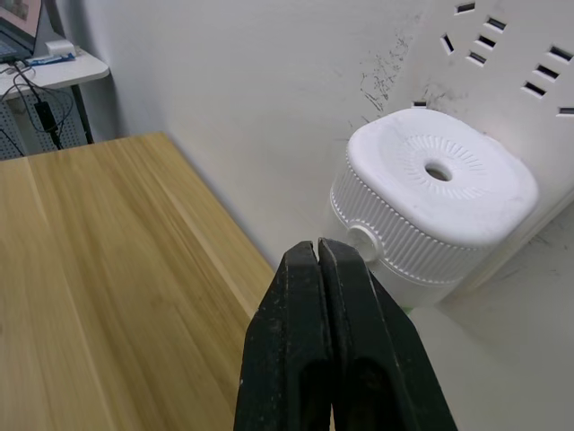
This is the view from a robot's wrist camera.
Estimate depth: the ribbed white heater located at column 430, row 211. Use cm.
That's 10.1cm.

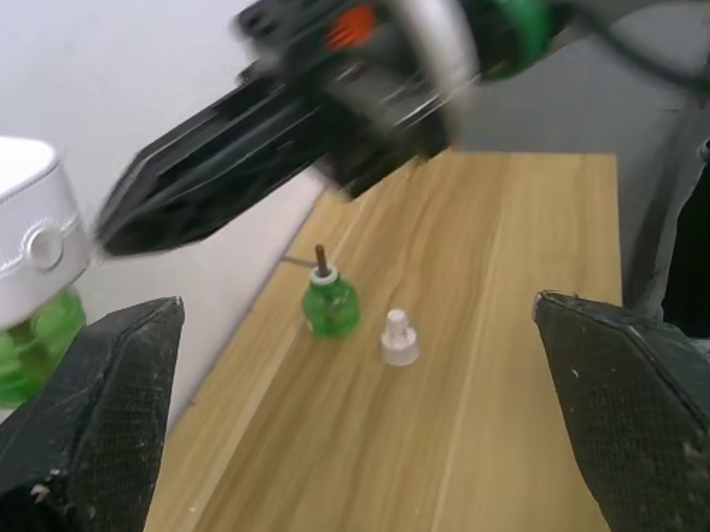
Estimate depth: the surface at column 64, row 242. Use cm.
That's 17.3cm.

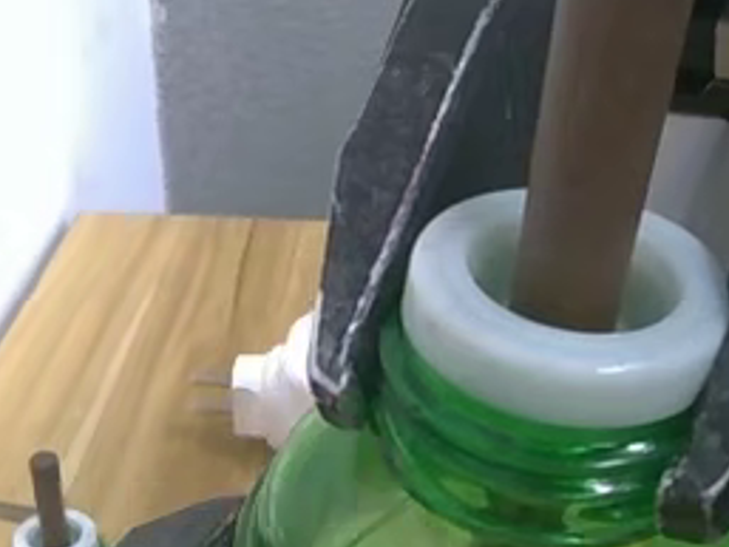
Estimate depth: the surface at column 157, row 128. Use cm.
That's 78.6cm.

